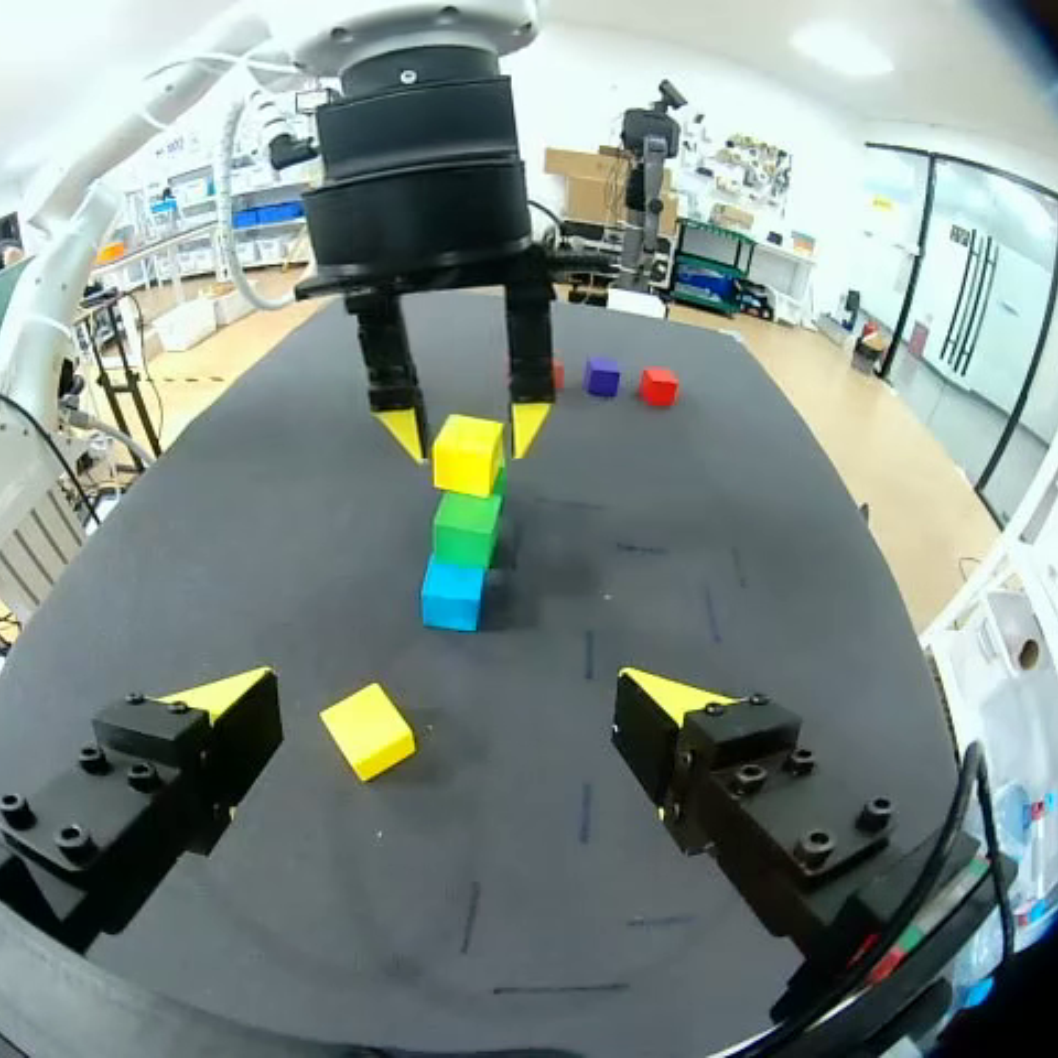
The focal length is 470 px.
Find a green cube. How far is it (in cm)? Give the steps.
Pixel: (466, 519)
Opposite edges: (468, 497), (468, 567)
Size in pixels = 567 - 497 = 70 px
Physical size ≈ 3.7 cm
Depth = focal length × physical size / size in pixels = 470 × 3.7 / 70 = 24.8 cm
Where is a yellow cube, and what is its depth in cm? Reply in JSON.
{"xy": [369, 728], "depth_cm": 18.1}
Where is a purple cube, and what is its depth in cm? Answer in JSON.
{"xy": [605, 375], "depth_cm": 44.3}
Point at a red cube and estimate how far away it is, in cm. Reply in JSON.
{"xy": [657, 380], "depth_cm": 43.2}
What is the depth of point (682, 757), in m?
0.07
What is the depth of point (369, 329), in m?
0.20
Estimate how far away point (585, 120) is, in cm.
286.6
